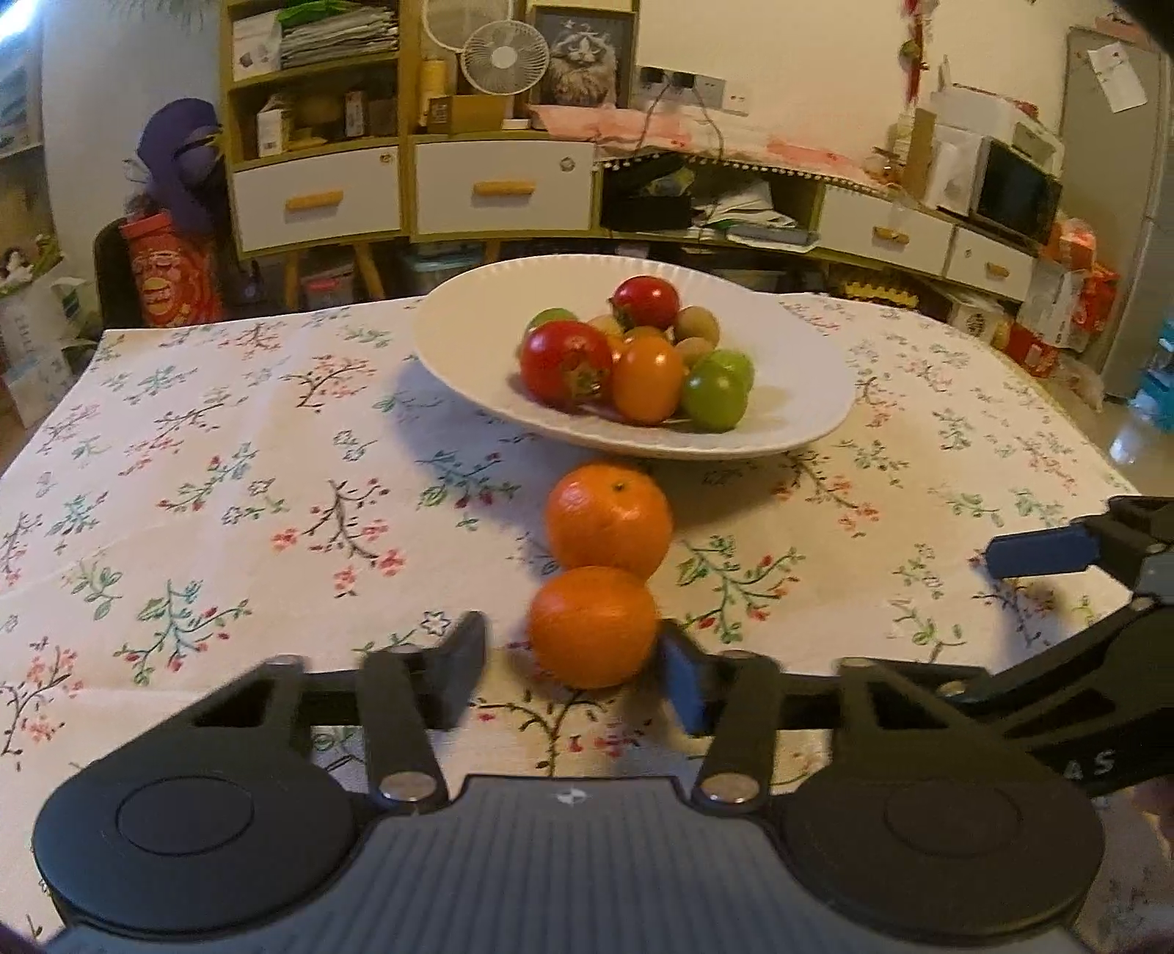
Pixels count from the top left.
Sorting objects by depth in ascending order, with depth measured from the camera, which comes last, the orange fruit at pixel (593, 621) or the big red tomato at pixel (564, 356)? the big red tomato
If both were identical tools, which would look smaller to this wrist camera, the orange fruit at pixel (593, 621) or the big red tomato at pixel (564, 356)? the big red tomato
